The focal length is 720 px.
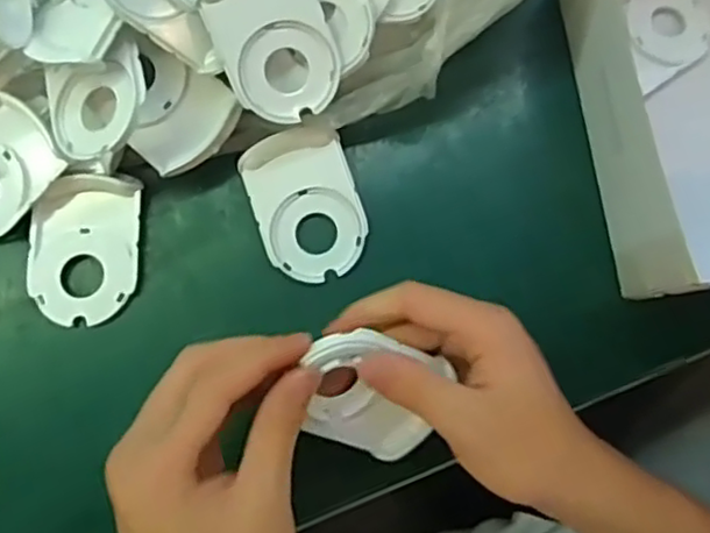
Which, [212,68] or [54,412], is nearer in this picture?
[212,68]

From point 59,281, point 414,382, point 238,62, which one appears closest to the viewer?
point 414,382

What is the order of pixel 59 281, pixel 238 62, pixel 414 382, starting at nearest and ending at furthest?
1. pixel 414 382
2. pixel 238 62
3. pixel 59 281

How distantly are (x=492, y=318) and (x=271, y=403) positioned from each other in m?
0.10

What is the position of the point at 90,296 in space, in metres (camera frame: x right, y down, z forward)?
(-0.142, 0.012, 0.409)

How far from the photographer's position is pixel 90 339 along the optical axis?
41.4 cm

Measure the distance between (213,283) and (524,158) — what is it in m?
0.19

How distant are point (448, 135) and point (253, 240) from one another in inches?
5.07

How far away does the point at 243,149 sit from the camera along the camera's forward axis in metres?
0.41

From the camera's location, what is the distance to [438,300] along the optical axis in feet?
1.10

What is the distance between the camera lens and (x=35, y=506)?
0.41m

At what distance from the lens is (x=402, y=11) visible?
36.7 centimetres

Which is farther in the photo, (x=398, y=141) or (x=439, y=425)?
(x=398, y=141)

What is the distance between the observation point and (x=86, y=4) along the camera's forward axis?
0.36 m

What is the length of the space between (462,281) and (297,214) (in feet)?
0.35

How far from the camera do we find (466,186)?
424 mm

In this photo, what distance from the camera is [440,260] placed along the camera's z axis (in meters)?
0.43

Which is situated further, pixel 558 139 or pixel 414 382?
pixel 558 139

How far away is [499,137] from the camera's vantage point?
1.375 ft

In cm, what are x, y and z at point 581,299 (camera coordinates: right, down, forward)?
(13.2, 1.6, 41.9)

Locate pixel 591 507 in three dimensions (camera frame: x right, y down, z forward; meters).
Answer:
(0.104, 0.101, 0.330)

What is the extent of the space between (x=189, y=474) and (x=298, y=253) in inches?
5.84

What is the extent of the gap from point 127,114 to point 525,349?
22.1 cm
